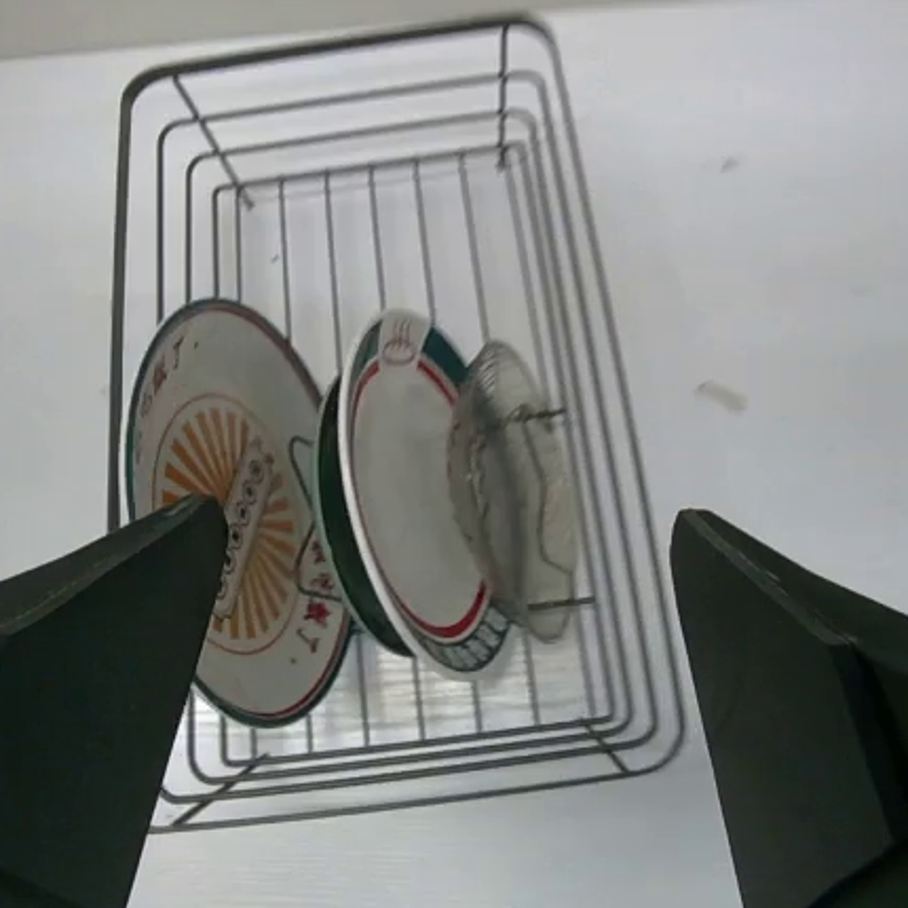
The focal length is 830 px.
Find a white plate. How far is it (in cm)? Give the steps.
Pixel: (220, 385)
Endpoints: (203, 303), (262, 725)
Apparent size = √((262 − 203)² + (725 − 303)²) = 426 px
True size ≈ 18.7 cm
Depth = focal length × true size / apparent size = 830 × 18.7 / 426 = 36.4 cm
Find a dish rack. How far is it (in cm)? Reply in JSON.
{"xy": [319, 184], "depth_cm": 56.8}
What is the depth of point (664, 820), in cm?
43.0
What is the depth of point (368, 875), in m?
0.43
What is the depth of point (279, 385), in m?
0.44
